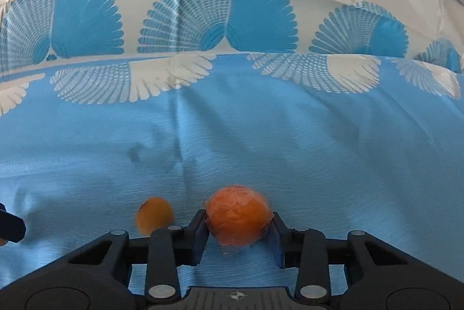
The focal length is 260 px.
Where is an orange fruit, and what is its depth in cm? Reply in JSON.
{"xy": [239, 214], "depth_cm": 11.9}
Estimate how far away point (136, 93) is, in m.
0.279
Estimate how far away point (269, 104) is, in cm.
27.5
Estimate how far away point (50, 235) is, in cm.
13.5
